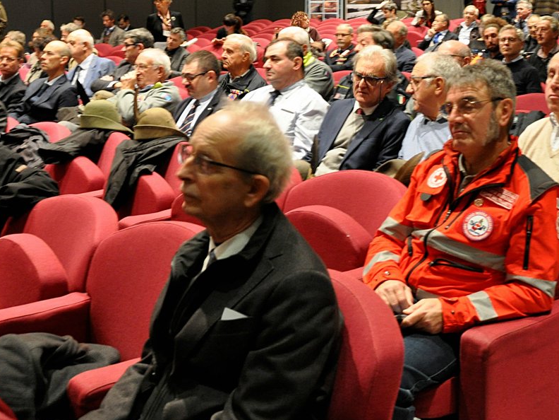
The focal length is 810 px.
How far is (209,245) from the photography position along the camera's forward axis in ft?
6.38

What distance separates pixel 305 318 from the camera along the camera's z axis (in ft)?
5.37

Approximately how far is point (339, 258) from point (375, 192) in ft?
1.04

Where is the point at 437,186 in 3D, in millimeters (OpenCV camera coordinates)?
(505, -74, 2545)

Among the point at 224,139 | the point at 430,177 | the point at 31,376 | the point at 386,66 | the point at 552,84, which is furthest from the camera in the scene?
the point at 386,66

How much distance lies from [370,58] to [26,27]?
43.7ft

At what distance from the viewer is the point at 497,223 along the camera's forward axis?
2.34 meters

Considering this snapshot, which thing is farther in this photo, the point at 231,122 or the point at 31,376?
the point at 31,376

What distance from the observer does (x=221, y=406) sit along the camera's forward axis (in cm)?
173

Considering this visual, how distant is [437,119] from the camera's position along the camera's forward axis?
3730 millimetres

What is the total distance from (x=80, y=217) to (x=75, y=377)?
0.84m

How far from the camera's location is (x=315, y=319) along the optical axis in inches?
64.6

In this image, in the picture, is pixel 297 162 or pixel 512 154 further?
pixel 297 162

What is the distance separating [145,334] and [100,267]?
32 cm

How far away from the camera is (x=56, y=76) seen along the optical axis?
22.3 feet

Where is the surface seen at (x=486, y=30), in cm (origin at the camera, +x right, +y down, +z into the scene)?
(171, -148, 647)

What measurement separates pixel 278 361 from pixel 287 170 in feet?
1.48

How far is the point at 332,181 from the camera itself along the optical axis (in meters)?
3.08

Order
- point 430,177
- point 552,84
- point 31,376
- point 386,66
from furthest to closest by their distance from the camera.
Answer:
point 386,66
point 552,84
point 430,177
point 31,376

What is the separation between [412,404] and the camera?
2.16 m

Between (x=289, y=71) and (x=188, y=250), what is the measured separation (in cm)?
295

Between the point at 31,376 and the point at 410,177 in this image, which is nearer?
the point at 31,376

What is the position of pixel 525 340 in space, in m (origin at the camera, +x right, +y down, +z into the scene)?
(0.68, 0.36, 2.22)
